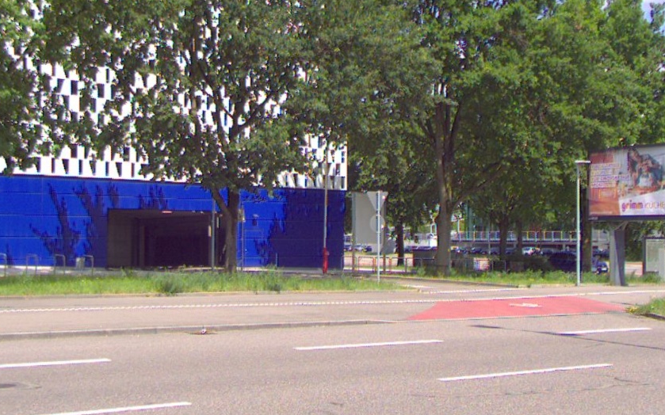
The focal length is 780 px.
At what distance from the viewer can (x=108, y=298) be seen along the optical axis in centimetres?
1826

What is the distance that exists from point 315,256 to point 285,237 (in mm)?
2525

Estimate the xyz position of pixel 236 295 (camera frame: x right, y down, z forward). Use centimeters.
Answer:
(-255, 222, 2031)

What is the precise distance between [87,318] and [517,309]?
11.1m

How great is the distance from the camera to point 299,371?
29.7 ft

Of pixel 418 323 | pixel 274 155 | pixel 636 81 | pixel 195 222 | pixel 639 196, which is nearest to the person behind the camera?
pixel 418 323

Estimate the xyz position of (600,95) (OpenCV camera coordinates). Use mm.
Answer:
(11557, -4664, 35841)

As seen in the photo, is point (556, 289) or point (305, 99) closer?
point (305, 99)

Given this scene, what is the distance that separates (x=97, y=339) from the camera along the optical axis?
1203cm

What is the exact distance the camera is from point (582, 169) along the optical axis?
34.8 meters

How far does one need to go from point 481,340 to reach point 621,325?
16.2 feet

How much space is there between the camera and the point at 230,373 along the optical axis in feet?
28.4

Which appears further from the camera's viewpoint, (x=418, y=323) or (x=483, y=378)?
(x=418, y=323)

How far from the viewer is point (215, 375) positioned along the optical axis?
859cm

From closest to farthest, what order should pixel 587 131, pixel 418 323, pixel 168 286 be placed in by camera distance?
pixel 418 323 → pixel 168 286 → pixel 587 131

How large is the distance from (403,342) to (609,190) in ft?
74.5

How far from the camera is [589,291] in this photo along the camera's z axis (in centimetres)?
2603

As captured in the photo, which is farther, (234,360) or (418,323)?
(418,323)

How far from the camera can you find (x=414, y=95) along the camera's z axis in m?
29.2

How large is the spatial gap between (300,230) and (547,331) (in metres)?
33.1

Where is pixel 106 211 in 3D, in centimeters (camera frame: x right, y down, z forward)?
(-1424, 20, 4789)

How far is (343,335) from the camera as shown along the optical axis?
13.3m

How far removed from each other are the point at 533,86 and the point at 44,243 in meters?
23.5
